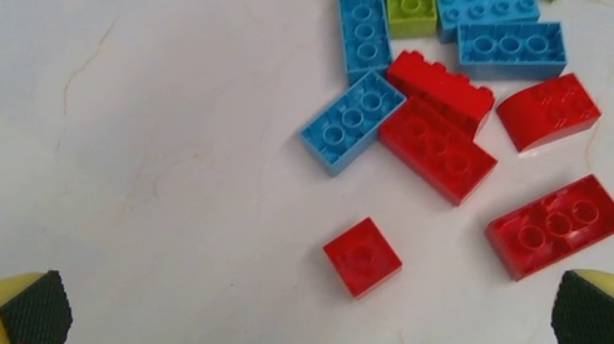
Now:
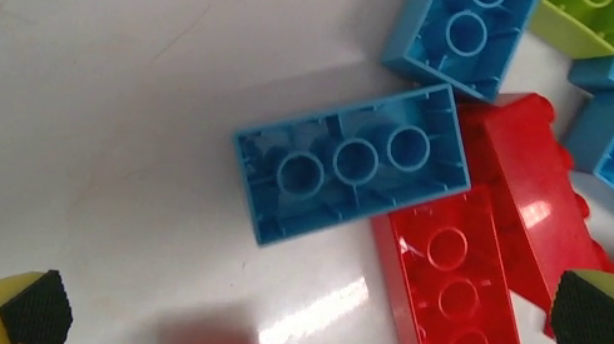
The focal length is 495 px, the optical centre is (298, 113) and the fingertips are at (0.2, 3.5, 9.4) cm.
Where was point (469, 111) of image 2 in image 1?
[388, 75]
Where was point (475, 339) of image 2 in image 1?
[458, 157]
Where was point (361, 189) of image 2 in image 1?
[361, 126]
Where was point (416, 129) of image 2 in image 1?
[370, 93]
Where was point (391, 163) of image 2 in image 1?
[367, 110]
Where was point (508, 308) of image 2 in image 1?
[465, 139]
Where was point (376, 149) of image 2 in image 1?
[358, 108]
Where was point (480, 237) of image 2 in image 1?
[428, 115]
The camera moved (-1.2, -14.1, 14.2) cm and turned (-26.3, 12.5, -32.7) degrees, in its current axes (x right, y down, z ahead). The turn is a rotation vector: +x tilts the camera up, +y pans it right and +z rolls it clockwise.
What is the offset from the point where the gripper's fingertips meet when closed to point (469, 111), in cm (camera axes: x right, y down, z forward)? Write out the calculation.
Match in image 1: (388, 75)
Lens distortion: small
With the camera's turn undone = (388, 75) rotated by (26.3, -12.5, 32.7) degrees = (363, -130)
Disparity in y = -130 - 111 = -241 px
Pixels from centre = -130 - 113 = -243 px
Depth = (focal length × move down - pixels from centre × move ahead) / disparity = (495 × (-14.1) - (-243) × 14.2) / (-241) = (-6979.5 - (-3450.6)) / (-241) = -3528.9 / (-241) = 14.6 cm
Right of the camera = (x - centre x) × depth / focal length = (469 - 298) × 14.6 / 495 = 5.0 cm
Down from the camera = (y - centre y) × depth / focal length = (111 - 113) × 14.6 / 495 = -0.1 cm
From the fingertips = (right, down, depth) - fingertips = (5.0, -0.1, 14.6) - (0.2, 3.5, 9.4) = (4.8, -3.6, 5.2) cm
Would closing now pinch that exact spot? no
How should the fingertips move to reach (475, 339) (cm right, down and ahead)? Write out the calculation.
Match in image 1: (458, 157)
Lens distortion: small
With the camera's turn undone = (458, 157) rotated by (26.3, -12.5, 32.7) degrees = (368, -13)
Disparity in y = -13 - 339 = -352 px
Pixels from centre = -13 - 113 = -126 px
Depth = (focal length × move down - pixels from centre × move ahead) / disparity = (495 × (-14.1) - (-126) × 14.2) / (-352) = (-6979.5 - (-1789.2)) / (-352) = -5190.3 / (-352) = 14.7 cm
Right of the camera = (x - centre x) × depth / focal length = (475 - 298) × 14.7 / 495 = 5.3 cm
Down from the camera = (y - centre y) × depth / focal length = (339 - 113) × 14.7 / 495 = 6.7 cm
From the fingertips = (right, down, depth) - fingertips = (5.3, 6.7, 14.7) - (0.2, 3.5, 9.4) = (5.1, 3.2, 5.3) cm
Would closing now pinch that exact spot? no
